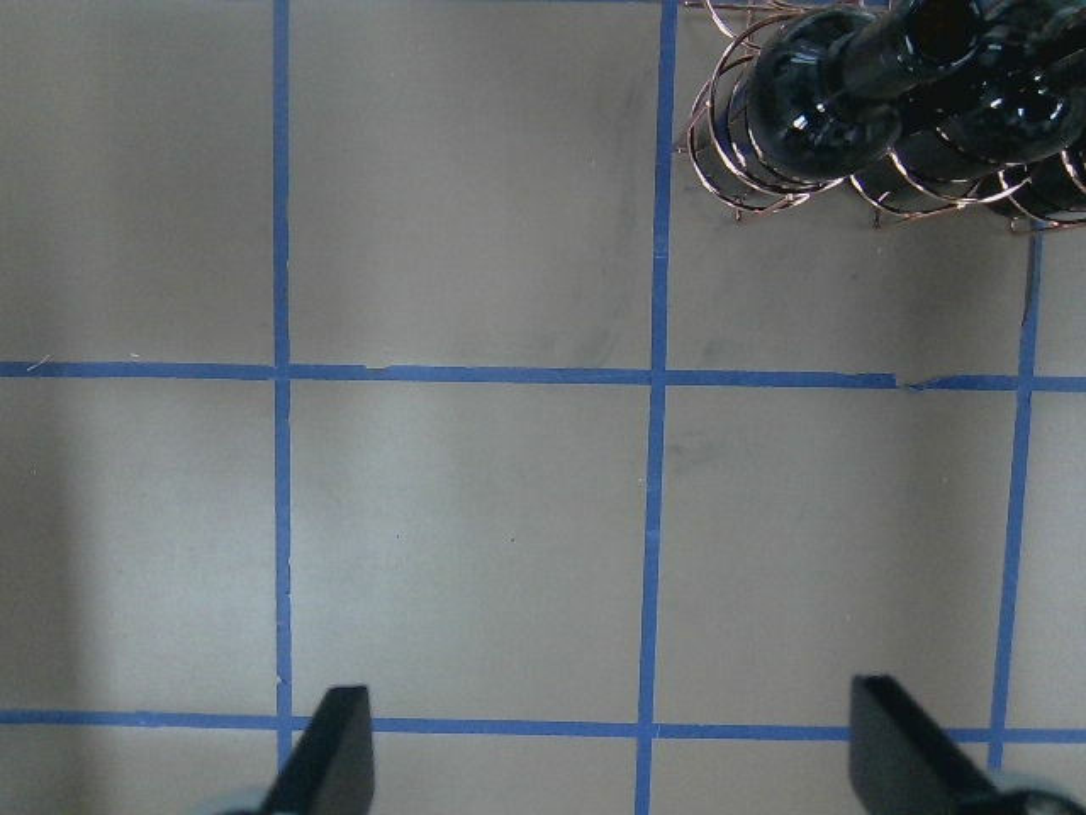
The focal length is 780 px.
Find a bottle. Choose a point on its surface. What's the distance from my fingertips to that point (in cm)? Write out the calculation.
Where the fingertips would meet: at (606, 697), depth ≈ 16.0 cm
Bottle: at (808, 118), depth ≈ 32.6 cm
Forward = object depth - fingertip depth = 32.6 - 16.0 = 16.6 cm
Right of the fingertips ≈ 9.5 cm
Down from the fingertips ≈ -17.8 cm
Total distance = √(forward² + right² + down²) = √(16.6² + 9.5² + (-17.8)²) = 26.1 cm
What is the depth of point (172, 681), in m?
0.531
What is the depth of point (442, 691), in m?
0.530
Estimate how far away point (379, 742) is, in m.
0.534
